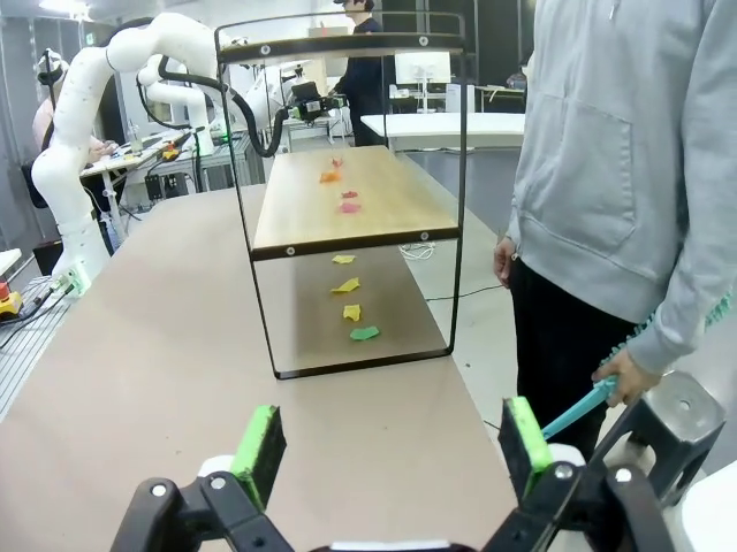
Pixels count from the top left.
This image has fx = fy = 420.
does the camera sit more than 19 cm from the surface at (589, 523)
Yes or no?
no
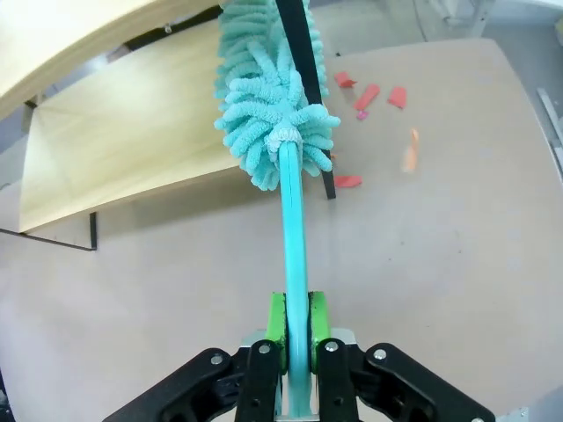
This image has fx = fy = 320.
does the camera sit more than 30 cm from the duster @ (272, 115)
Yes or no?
no
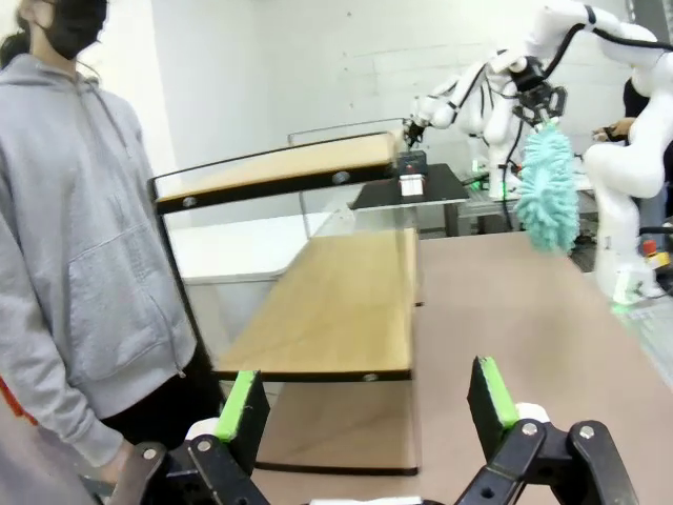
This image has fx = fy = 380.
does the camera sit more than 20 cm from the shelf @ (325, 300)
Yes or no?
yes
